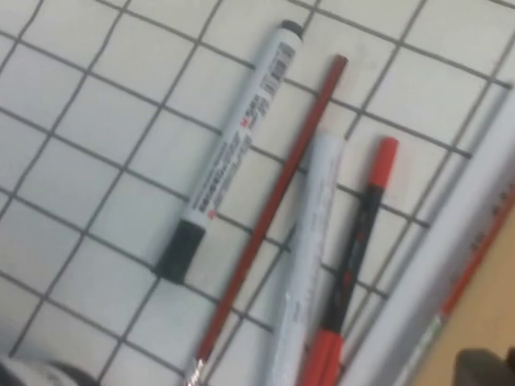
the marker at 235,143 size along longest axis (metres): 0.15
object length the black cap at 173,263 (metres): 0.03
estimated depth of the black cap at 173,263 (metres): 0.33
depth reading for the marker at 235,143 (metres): 0.34
